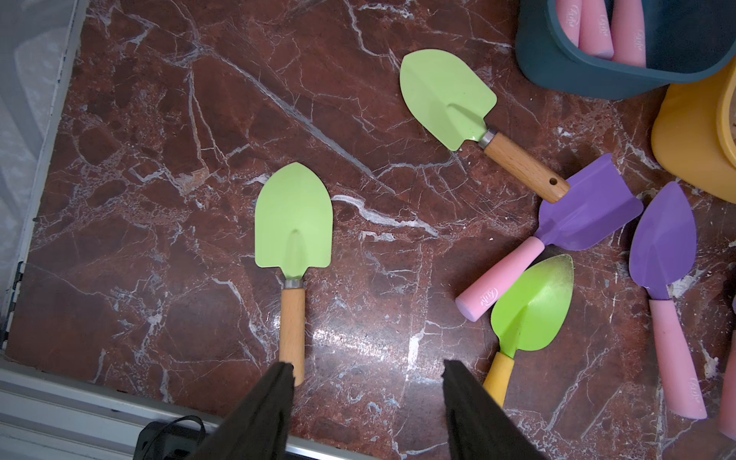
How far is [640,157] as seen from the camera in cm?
27.3

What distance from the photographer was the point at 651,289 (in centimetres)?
26.9

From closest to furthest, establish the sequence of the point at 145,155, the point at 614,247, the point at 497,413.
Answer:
the point at 497,413, the point at 145,155, the point at 614,247

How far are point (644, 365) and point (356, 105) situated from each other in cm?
40.1

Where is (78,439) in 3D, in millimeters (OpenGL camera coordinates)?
(-285, -195, -254)

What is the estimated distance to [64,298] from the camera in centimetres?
25.2

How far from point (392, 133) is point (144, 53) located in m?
0.250

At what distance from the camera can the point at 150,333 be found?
25.6 centimetres

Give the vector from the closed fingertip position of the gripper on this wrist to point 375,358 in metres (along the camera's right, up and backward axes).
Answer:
(0.010, -0.075, -0.170)

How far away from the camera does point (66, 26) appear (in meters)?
0.244

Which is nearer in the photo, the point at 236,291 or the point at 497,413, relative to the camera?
the point at 497,413

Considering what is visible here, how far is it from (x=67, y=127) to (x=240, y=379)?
0.284 metres

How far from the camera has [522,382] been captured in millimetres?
273

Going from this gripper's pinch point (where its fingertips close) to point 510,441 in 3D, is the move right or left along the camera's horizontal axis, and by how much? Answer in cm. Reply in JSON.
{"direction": "right", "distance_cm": 3.3}

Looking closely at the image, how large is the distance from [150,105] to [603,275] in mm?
489

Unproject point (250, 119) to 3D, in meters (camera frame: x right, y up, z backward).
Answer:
(-0.115, 0.101, -0.254)

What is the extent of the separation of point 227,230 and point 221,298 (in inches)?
2.54

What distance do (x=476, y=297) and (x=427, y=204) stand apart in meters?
0.095

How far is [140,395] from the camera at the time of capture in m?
0.258

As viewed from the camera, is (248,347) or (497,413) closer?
(497,413)

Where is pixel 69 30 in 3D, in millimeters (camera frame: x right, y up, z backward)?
(-281, 177, -244)

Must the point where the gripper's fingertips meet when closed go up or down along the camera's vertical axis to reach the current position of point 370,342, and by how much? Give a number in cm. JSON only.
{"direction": "down", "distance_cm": 5.9}

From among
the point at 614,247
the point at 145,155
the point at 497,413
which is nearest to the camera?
the point at 497,413

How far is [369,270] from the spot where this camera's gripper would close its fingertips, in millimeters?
167

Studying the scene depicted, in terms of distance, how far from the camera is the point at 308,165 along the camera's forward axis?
257 mm

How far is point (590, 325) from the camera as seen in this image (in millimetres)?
274
